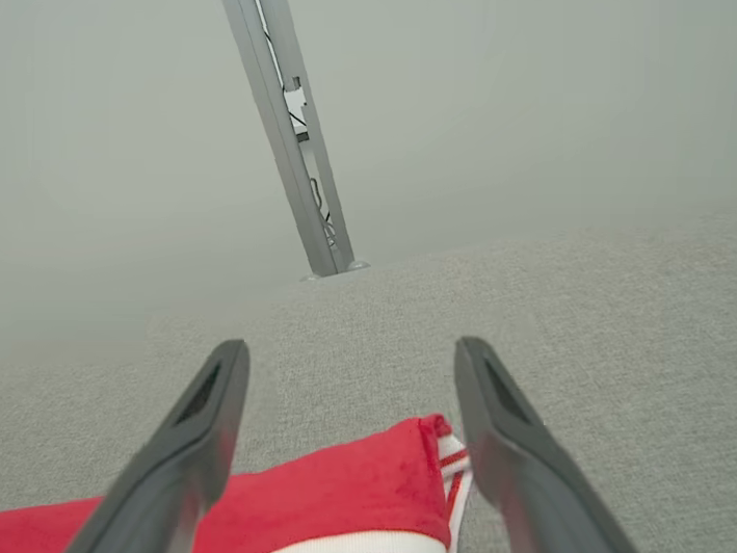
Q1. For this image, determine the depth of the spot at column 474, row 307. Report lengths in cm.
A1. 34.5

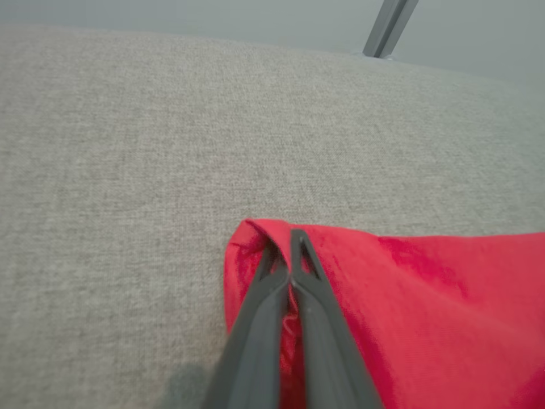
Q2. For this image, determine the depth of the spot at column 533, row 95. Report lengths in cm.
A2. 26.0

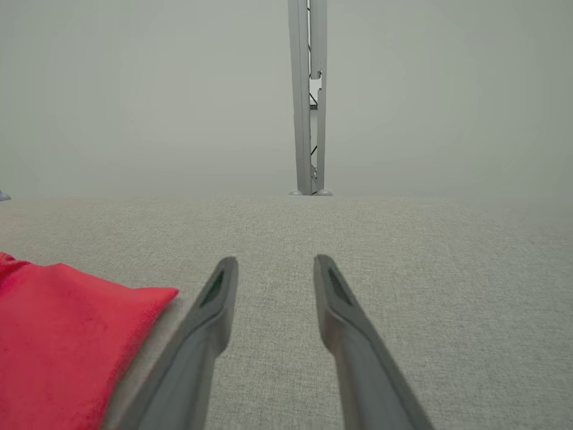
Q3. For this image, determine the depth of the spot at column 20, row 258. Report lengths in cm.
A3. 32.7

